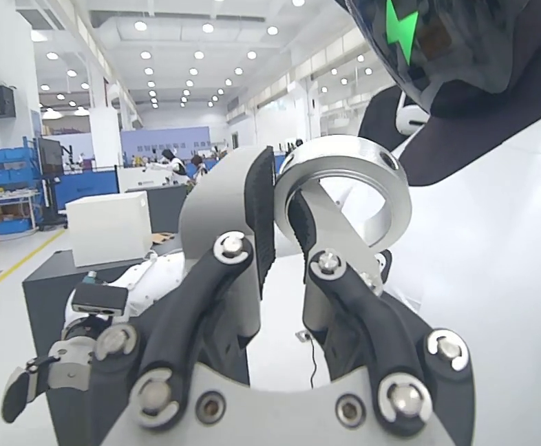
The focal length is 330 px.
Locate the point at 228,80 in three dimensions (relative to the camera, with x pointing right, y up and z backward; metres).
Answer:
(-0.982, 3.336, -7.393)

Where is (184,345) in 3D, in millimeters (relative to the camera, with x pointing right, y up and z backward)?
(-18, -25, -72)

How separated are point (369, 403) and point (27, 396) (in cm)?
50.0

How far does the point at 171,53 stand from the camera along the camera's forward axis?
22.859 ft

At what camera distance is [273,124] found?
7.11 m

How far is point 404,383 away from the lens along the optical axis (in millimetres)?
66

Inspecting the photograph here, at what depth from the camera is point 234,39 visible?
685.2 centimetres

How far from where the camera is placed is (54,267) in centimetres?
124.9

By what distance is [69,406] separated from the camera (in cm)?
127.7

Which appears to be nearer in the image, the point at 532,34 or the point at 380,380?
the point at 380,380

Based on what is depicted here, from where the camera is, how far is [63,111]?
267.18 inches

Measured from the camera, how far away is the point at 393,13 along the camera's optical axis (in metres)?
0.26

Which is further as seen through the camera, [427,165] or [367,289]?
[427,165]

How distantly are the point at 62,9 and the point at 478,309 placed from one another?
699.8cm

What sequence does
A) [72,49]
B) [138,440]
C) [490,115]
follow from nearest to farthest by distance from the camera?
[138,440] → [490,115] → [72,49]

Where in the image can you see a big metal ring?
[336, 154]

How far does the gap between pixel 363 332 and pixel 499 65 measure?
0.943 feet

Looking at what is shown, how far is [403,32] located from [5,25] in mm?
6448
